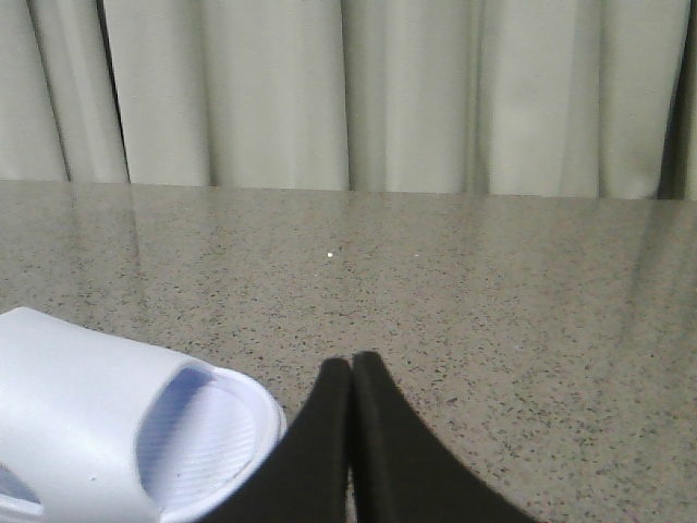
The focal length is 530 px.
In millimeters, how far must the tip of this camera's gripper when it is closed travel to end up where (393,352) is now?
196

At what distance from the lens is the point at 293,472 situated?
7.3cm

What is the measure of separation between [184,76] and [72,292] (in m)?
0.322

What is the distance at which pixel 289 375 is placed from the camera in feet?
0.941

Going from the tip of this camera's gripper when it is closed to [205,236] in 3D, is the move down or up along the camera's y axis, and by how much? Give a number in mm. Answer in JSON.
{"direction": "up", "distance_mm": 44}

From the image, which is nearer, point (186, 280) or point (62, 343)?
point (62, 343)

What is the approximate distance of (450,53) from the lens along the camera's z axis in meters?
0.575

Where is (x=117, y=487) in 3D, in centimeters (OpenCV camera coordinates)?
(-7.6, 7.6, 17.3)

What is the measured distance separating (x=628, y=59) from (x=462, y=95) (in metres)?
0.172

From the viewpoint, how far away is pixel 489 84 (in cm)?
58.7

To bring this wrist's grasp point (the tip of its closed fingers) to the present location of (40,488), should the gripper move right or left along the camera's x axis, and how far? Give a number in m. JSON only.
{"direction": "left", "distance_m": 0.101}

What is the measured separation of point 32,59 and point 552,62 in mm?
583

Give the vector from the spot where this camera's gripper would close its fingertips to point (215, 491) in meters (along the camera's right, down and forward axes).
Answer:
(-0.047, 0.050, 0.064)

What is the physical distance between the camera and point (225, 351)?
30.8cm

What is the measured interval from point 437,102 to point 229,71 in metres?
0.238

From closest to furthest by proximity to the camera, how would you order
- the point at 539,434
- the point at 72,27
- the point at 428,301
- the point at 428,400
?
the point at 539,434
the point at 428,400
the point at 428,301
the point at 72,27

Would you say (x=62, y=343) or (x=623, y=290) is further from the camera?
(x=623, y=290)

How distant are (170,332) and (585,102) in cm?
48.8

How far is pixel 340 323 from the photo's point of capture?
340 mm

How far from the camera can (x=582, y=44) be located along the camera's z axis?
556 millimetres

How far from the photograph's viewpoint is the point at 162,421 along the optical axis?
216mm

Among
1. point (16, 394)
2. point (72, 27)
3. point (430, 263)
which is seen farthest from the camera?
point (72, 27)

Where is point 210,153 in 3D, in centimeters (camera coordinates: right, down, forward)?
(-17.1, -11.7, 64.5)

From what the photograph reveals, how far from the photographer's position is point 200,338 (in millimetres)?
321

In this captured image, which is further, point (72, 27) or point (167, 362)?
point (72, 27)

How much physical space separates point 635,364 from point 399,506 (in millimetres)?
286

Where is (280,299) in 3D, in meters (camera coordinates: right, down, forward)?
(-0.050, 0.034, 0.370)
